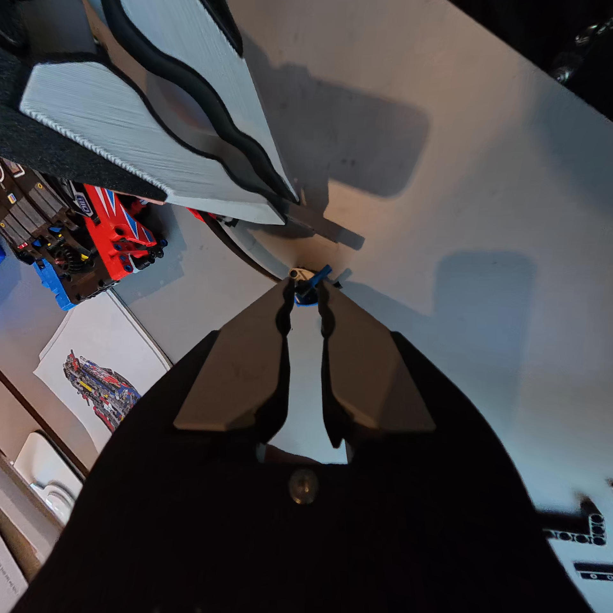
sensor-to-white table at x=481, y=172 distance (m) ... 0.140
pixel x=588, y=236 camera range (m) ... 0.132
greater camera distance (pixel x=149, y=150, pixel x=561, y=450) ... pixel x=561, y=450
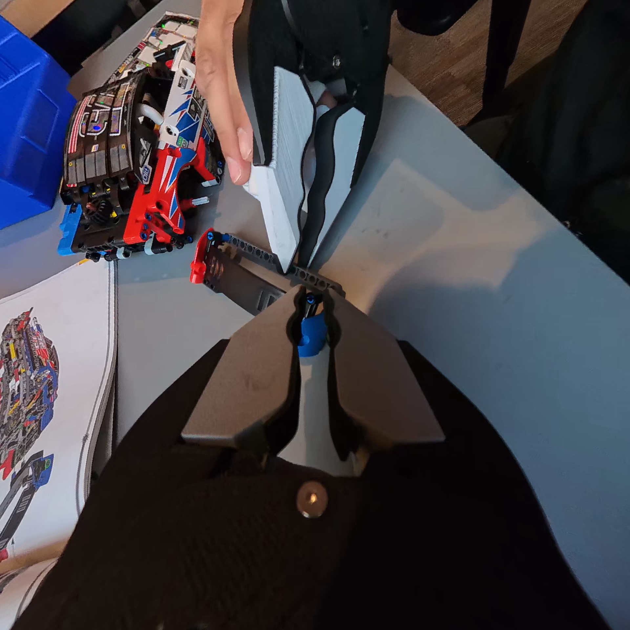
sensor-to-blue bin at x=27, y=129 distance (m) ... 0.300
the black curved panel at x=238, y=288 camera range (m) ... 0.181
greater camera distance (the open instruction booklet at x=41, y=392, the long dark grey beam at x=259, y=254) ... open instruction booklet
